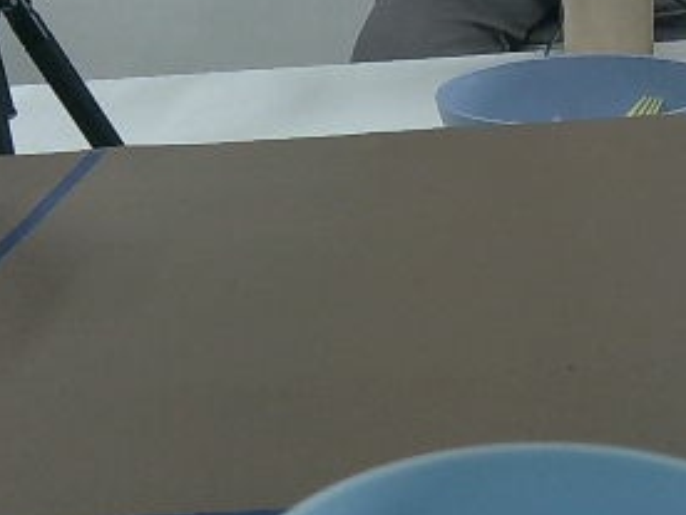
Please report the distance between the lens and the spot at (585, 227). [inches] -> 20.6 inches from the camera.
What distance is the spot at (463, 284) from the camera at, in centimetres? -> 47.8 centimetres, roughly.
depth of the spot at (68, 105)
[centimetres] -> 91.5 centimetres.
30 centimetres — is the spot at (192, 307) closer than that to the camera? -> Nope
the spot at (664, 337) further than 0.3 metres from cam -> Yep
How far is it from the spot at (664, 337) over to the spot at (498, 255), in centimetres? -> The distance is about 10.6 centimetres.
